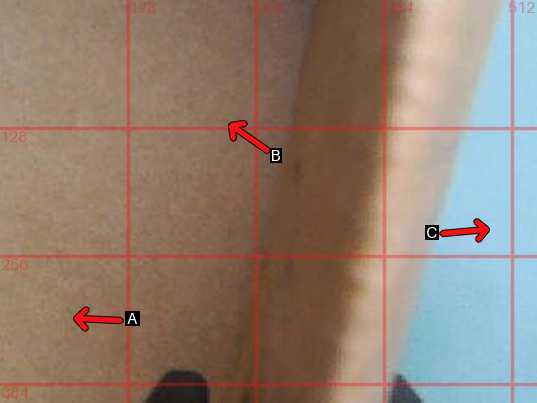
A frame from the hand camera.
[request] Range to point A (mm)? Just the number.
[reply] 157
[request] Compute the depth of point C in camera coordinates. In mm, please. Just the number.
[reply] 218
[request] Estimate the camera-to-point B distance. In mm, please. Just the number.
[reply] 149
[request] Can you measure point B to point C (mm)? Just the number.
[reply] 96
